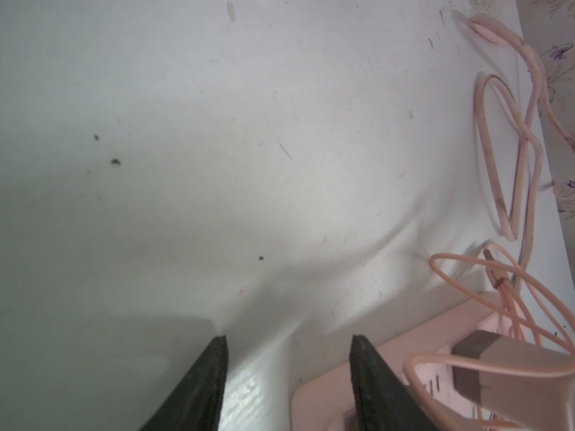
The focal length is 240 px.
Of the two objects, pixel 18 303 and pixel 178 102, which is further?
pixel 178 102

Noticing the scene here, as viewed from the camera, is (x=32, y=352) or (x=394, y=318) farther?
(x=394, y=318)

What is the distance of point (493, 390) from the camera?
0.13 metres

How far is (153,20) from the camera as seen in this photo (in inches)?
3.64

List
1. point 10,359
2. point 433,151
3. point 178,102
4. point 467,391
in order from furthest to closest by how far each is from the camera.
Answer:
point 433,151 > point 467,391 > point 178,102 > point 10,359

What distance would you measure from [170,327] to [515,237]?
0.35 m

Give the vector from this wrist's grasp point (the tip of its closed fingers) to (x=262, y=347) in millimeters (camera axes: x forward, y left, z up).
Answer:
(13, 12, -6)

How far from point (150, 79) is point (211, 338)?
0.10 metres

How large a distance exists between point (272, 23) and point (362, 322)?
6.29 inches

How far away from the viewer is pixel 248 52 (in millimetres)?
113

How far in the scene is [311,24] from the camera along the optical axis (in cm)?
13.5

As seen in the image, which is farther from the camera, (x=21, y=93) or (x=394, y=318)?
(x=394, y=318)

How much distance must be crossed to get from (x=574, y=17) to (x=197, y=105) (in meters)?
0.59

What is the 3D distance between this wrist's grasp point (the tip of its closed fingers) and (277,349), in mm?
20

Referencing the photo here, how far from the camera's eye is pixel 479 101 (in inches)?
9.61

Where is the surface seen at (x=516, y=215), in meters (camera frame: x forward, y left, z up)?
(0.280, -0.269, 0.000)

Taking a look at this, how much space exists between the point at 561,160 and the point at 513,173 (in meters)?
0.26

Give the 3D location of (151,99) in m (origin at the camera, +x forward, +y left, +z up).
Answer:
(0.091, 0.051, 0.041)

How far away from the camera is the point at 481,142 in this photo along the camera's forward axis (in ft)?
0.82

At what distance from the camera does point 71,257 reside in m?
0.08

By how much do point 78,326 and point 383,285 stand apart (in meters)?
0.15

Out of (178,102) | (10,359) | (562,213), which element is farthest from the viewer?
(562,213)

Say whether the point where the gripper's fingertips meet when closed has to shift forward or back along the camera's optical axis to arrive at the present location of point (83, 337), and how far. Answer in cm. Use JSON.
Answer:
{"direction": "back", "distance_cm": 1.8}

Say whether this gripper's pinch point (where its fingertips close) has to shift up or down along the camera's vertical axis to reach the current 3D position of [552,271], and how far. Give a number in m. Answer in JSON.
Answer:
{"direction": "down", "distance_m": 0.030}

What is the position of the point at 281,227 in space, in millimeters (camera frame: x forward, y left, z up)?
(117, 3, -5)

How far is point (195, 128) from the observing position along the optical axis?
98 millimetres

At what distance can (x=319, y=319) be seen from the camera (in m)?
0.13
